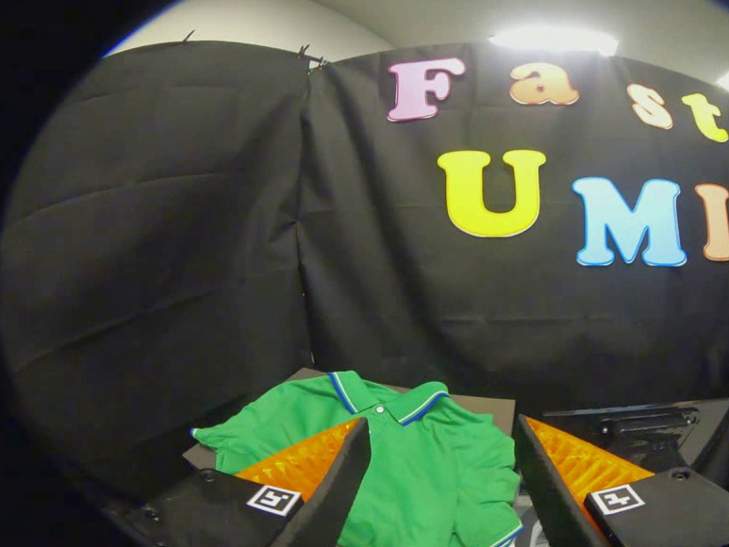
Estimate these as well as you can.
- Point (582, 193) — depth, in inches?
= 28.4
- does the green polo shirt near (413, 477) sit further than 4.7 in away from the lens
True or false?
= true
